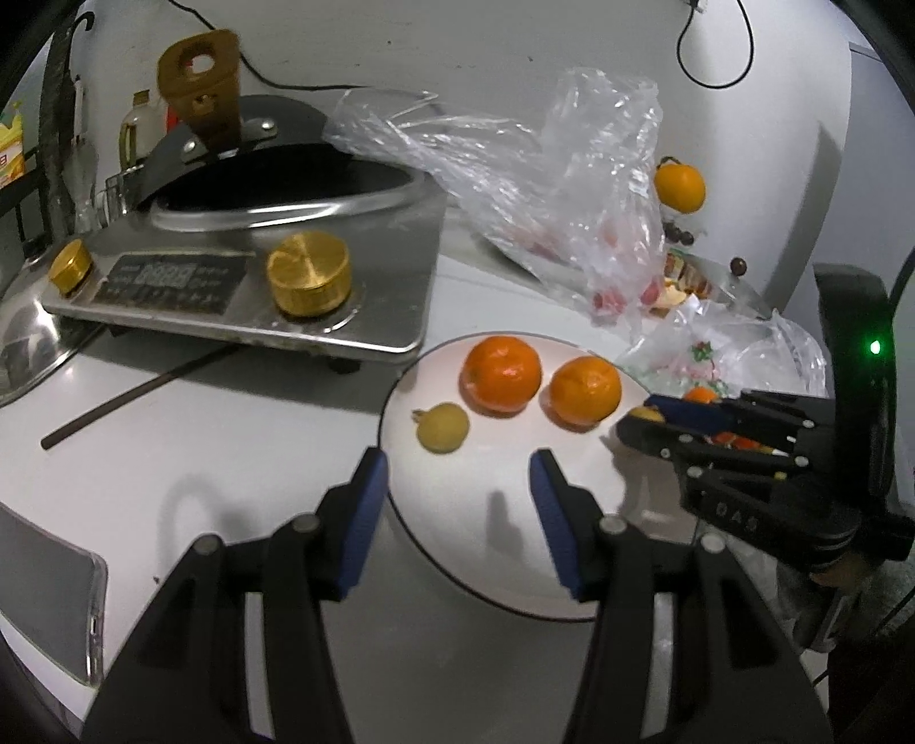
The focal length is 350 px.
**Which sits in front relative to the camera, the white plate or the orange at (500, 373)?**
The white plate sits closer.

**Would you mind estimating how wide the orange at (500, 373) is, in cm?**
Probably around 4.4 cm.

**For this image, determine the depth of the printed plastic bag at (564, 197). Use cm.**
Approximately 28.5 cm.

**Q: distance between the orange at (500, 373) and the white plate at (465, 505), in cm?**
They're about 7.0 cm apart.

